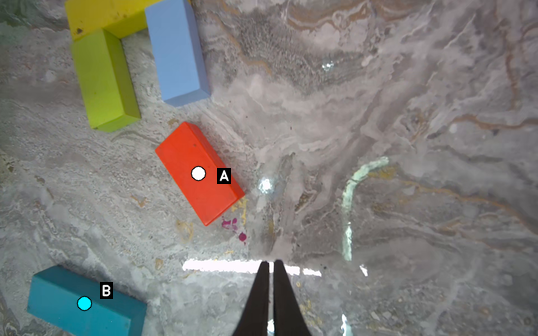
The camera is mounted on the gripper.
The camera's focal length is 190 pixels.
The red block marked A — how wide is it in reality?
32 mm
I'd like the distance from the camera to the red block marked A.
123 mm
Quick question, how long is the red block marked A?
60 mm
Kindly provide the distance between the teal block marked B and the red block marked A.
129 mm
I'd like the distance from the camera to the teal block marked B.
140 mm
